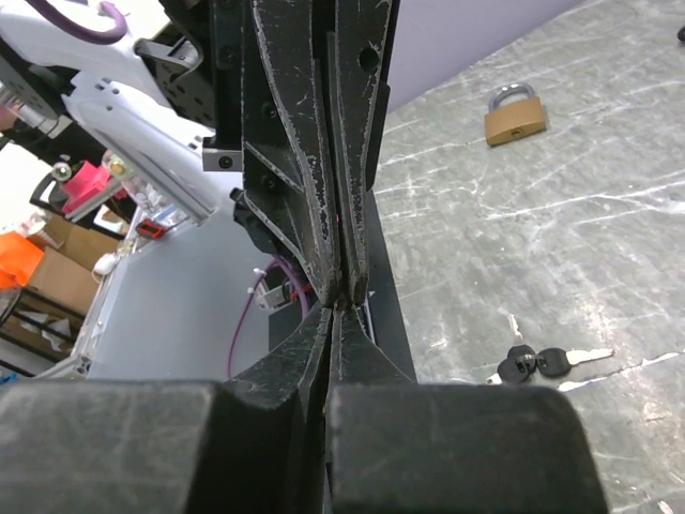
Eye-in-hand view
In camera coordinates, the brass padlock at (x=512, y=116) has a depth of 19.7 in.
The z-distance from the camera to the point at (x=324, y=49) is 5.5 in.
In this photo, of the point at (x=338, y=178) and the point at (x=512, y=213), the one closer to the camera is the point at (x=338, y=178).
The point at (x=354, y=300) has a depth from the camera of 5.1 in.
